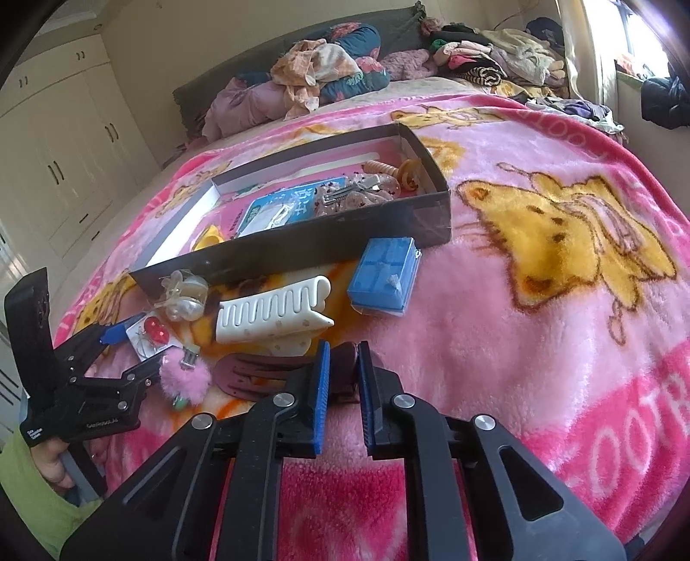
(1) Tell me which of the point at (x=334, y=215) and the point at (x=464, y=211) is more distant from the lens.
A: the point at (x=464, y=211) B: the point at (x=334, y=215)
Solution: A
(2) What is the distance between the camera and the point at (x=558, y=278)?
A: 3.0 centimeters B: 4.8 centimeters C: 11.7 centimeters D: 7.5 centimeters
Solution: C
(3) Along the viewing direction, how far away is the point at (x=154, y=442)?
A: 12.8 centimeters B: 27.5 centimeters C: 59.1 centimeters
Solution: A
